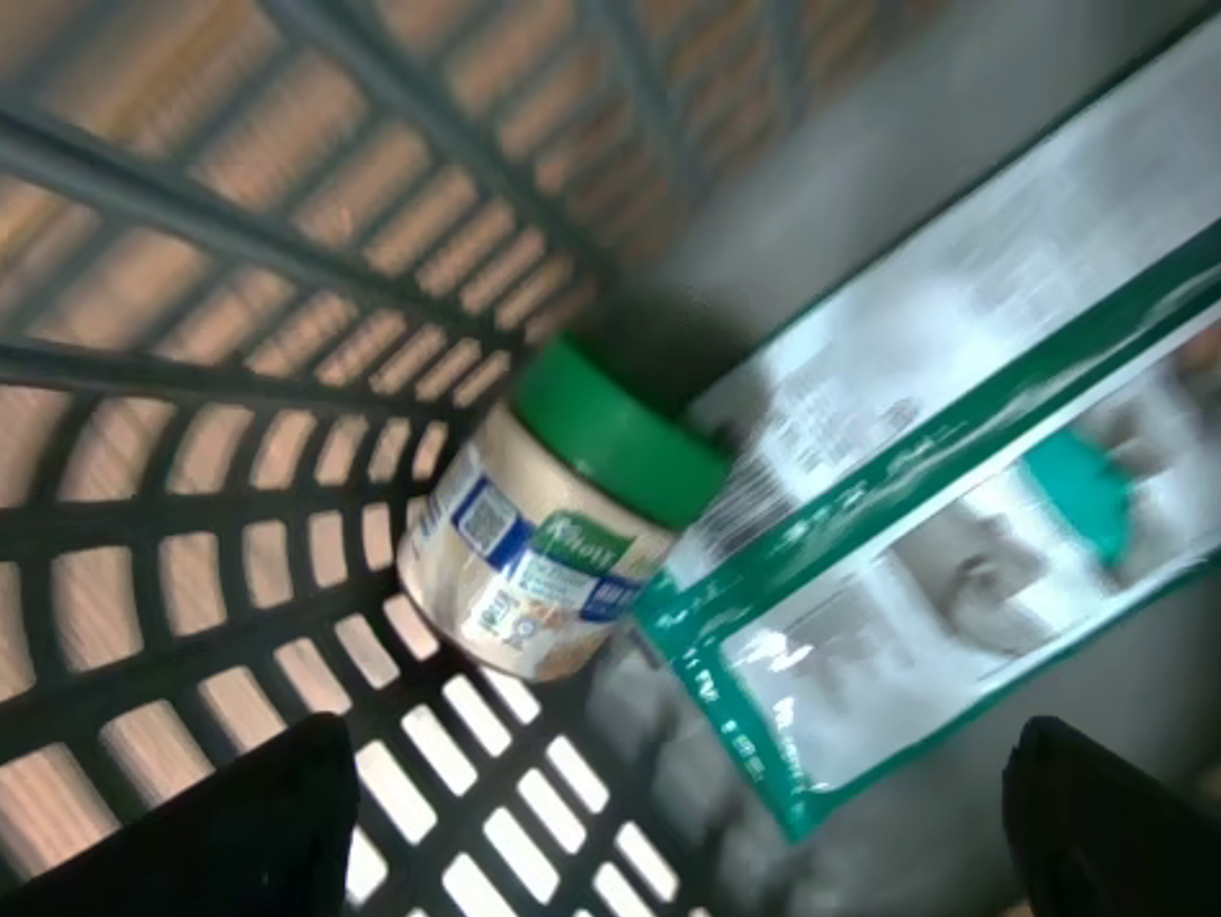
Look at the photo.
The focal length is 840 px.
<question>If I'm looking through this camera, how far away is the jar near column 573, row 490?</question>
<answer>around 214 millimetres</answer>
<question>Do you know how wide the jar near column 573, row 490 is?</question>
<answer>around 63 millimetres</answer>
